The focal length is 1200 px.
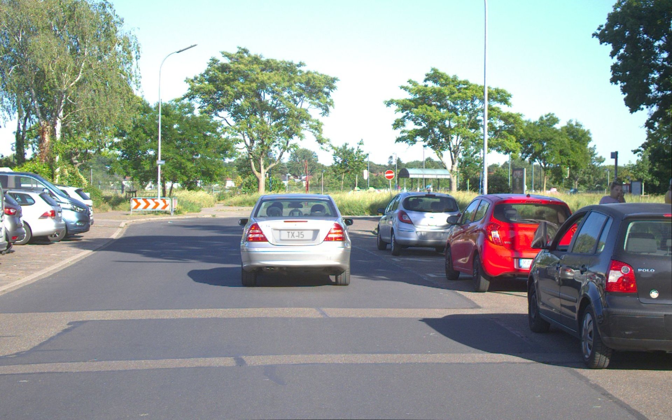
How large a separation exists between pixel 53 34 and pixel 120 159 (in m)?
11.6

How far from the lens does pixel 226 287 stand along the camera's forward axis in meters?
19.1

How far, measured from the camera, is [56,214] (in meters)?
31.9

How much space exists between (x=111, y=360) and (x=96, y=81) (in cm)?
5121

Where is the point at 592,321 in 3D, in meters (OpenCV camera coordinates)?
(2.35, 1.04, 10.87)

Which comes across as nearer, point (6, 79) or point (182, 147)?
point (6, 79)

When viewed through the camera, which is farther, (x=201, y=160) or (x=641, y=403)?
(x=201, y=160)

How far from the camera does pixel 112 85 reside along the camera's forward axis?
65.8 m

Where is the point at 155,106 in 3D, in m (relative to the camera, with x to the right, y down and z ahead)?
(-10.65, -5.89, 71.60)

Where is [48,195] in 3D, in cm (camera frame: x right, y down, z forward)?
(-762, -28, 3202)

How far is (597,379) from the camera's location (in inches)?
401

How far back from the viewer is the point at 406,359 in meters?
11.2

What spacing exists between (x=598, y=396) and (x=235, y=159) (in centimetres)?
6366

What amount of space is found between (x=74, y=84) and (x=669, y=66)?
29357 mm

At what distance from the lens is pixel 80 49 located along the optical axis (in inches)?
2349

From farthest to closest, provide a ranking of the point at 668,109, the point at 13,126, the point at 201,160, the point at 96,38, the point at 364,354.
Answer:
the point at 201,160 > the point at 13,126 > the point at 96,38 > the point at 668,109 > the point at 364,354

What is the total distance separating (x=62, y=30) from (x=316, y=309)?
55.2 meters

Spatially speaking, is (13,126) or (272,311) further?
(13,126)

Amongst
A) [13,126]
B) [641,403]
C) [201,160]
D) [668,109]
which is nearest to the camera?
[641,403]

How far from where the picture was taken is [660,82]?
57.7 metres

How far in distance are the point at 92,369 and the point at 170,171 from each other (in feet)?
204

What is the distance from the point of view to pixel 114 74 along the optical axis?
62660 millimetres

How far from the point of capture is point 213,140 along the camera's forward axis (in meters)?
69.8
